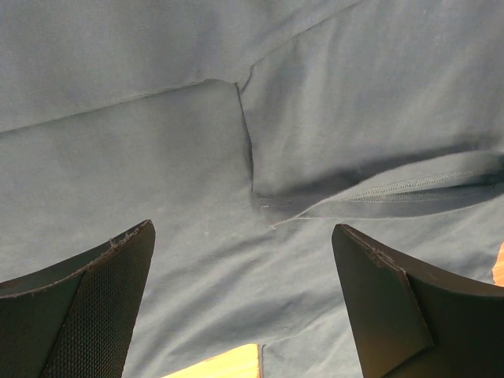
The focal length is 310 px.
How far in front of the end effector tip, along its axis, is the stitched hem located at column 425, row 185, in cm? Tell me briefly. 7.6cm or so.
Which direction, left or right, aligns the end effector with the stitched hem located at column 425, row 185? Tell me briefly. Right, as far as I can tell.
